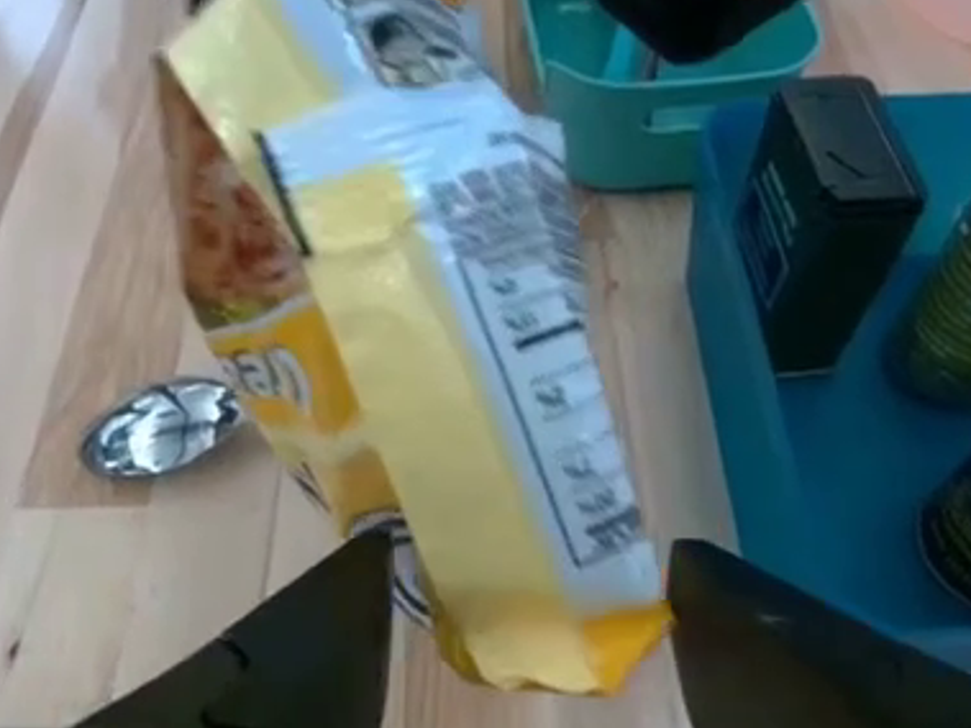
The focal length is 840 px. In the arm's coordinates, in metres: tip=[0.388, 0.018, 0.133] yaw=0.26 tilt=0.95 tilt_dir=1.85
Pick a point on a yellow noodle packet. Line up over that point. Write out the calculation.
Yellow noodle packet: pixel (380, 237)
Going straight down, the gripper lands at: (539, 573)
Offset right in the picture ~ -0.018 m
Offset up in the picture ~ 0.021 m
Picture right, in the arm's axes = (cos(yaw), sin(yaw)) = (cos(0.26), sin(0.26)) = (0.966, 0.257)
Picture up, in the arm's axes = (-sin(yaw), cos(yaw)) = (-0.257, 0.966)
Move = offset right * picture right + offset up * picture up = -0.018 * (0.966, 0.257) + 0.021 * (-0.257, 0.966) = (-0.023, 0.016) m
Goal = tip + move = (0.388, 0.018) + (-0.023, 0.016) = (0.365, 0.034) m
Distance to move = sqrt((-0.023)**2 + 0.016**2) = 0.028 m
Already lined up (within 0.02 m)? 0.028 >= 0.02, so no
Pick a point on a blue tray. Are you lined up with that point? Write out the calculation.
Blue tray: pixel (841, 452)
Going straight down, the gripper lands at: (539, 573)
Offset right in the picture ~ 0.115 m
Offset up in the picture ~ 0.107 m
Picture right, in the arm's axes = (cos(yaw), sin(yaw)) = (cos(0.26), sin(0.26)) = (0.966, 0.257)
Picture up, in the arm's axes = (-sin(yaw), cos(yaw)) = (-0.257, 0.966)
Move = offset right * picture right + offset up * picture up = 0.115 * (0.966, 0.257) + 0.107 * (-0.257, 0.966) = (0.084, 0.133) m
Goal = tip + move = (0.388, 0.018) + (0.084, 0.133) = (0.472, 0.151) m
Distance to move = sqrt(0.084**2 + 0.133**2) = 0.157 m
Lined up (within 0.02 m)? 0.157 >= 0.02, so no
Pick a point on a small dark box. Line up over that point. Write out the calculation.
Small dark box: pixel (828, 208)
Going straight down, the gripper lands at: (539, 573)
Offset right in the picture ~ 0.091 m
Offset up in the picture ~ 0.137 m
Picture right, in the arm's axes = (cos(yaw), sin(yaw)) = (cos(0.26), sin(0.26)) = (0.966, 0.257)
Picture up, in the arm's axes = (-sin(yaw), cos(yaw)) = (-0.257, 0.966)
Move = offset right * picture right + offset up * picture up = 0.091 * (0.966, 0.257) + 0.137 * (-0.257, 0.966) = (0.053, 0.156) m
Goal = tip + move = (0.388, 0.018) + (0.053, 0.156) = (0.441, 0.174) m
Distance to move = sqrt(0.053**2 + 0.156**2) = 0.165 m
Already lined up (within 0.02 m)? 0.165 >= 0.02, so no
